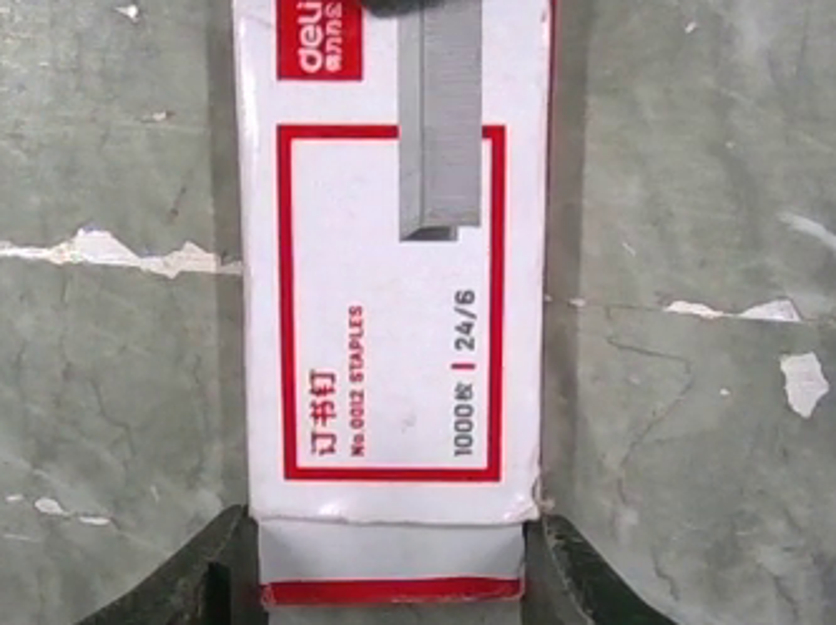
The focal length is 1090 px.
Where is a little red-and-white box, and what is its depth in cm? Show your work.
Position in the image: (392, 282)
Opposite edges: (397, 16), (397, 601)
Size in pixels = 601 − 16 = 585 px
Real size ≈ 7.2 cm
Depth = focal length × real size / size in pixels = 1090 × 7.2 / 585 = 13.4 cm
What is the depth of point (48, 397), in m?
0.150
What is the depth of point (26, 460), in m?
0.151
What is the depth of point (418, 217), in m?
0.129
